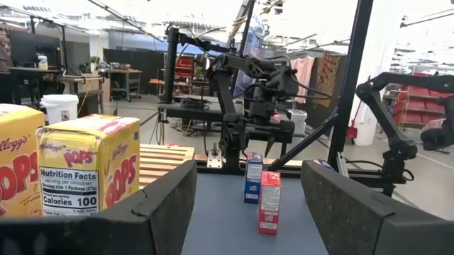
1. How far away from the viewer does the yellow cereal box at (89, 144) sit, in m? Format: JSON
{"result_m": 0.138}
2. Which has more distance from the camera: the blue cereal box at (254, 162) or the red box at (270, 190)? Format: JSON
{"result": "blue cereal box"}
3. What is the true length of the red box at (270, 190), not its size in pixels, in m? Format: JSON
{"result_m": 0.132}
